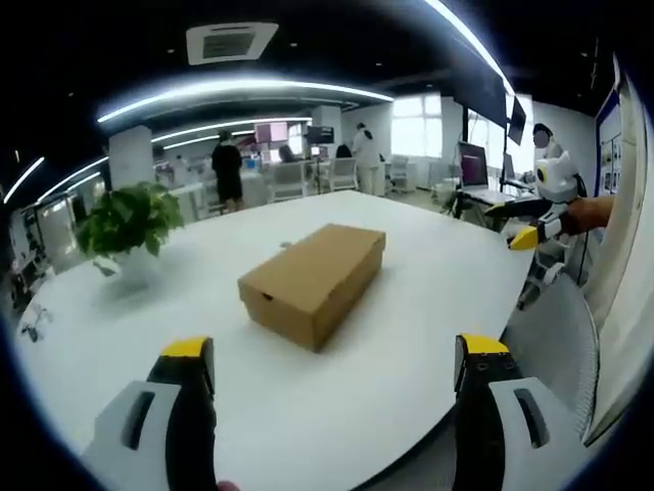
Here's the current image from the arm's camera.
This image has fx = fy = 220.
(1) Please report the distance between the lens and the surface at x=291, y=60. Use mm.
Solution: 2946 mm
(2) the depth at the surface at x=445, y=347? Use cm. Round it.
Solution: 29 cm
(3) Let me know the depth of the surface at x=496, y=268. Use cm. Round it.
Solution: 47 cm
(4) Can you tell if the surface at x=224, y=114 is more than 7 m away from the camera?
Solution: no
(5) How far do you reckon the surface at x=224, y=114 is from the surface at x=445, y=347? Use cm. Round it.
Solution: 662 cm
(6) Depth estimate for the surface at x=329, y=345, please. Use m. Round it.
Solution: 0.32 m
